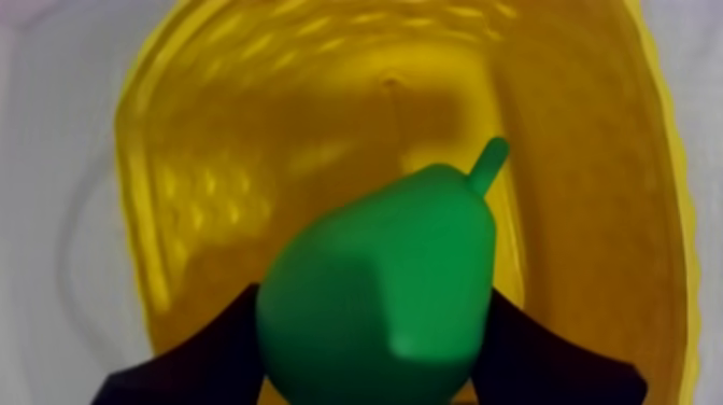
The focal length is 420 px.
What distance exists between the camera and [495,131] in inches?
8.56

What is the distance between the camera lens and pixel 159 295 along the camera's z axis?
0.497 ft

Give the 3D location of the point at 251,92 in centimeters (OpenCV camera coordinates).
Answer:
(-5.6, -5.8, 20.3)

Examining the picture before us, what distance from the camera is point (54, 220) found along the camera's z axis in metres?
0.314

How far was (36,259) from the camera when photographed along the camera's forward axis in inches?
12.71

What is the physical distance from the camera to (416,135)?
23.1 centimetres

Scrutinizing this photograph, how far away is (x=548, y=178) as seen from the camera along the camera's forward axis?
0.197 meters

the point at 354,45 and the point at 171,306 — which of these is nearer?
the point at 171,306

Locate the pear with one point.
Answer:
(377,291)

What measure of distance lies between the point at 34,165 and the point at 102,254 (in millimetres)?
142

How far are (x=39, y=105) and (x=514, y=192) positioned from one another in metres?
0.438

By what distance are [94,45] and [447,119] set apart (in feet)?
1.041

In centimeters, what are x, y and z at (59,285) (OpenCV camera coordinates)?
(-28.5, 7.6, 31.3)

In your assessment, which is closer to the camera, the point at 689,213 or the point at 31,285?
the point at 689,213

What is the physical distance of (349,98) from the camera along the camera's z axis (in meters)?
0.235

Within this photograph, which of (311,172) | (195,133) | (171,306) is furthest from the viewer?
(311,172)

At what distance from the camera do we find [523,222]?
0.214m

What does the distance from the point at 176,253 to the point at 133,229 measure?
23 mm
